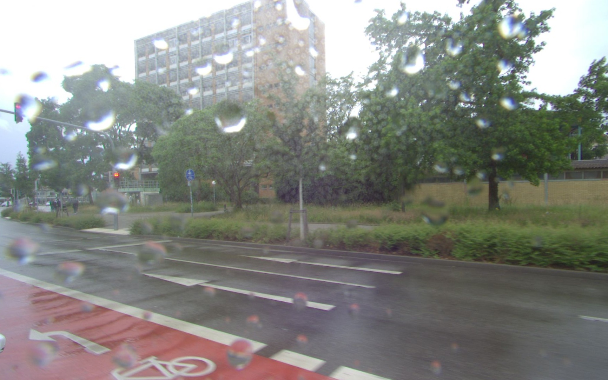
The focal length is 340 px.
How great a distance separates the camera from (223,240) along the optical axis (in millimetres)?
13189

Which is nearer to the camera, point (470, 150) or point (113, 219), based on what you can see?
point (470, 150)

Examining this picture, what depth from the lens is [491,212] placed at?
58.5ft

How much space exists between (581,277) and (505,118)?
441 inches

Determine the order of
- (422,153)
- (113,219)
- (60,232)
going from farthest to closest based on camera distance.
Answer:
1. (113,219)
2. (60,232)
3. (422,153)

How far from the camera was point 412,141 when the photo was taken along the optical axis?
45.1 feet

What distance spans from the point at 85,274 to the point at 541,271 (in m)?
9.81

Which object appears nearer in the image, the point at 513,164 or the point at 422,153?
the point at 422,153

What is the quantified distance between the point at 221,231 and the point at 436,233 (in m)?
8.15

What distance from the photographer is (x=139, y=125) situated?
198 ft

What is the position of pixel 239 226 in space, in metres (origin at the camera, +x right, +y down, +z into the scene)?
(-2.49, 1.35, 13.34)

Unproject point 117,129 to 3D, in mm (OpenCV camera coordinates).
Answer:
(-27813, -8633, 52357)

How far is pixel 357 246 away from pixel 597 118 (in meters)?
12.8

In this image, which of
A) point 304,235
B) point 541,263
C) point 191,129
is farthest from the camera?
point 191,129

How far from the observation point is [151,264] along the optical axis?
857cm

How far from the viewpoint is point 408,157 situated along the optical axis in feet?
48.4

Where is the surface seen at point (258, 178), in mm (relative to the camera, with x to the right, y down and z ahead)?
(-2930, -699, 22642)

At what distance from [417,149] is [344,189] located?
14966 mm

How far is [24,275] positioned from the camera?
24.2 feet

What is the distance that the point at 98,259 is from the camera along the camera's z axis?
30.5 feet

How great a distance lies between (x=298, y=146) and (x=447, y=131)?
28.7 feet

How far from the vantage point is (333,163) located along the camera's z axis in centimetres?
2356

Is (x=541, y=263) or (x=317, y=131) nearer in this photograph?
(x=541, y=263)
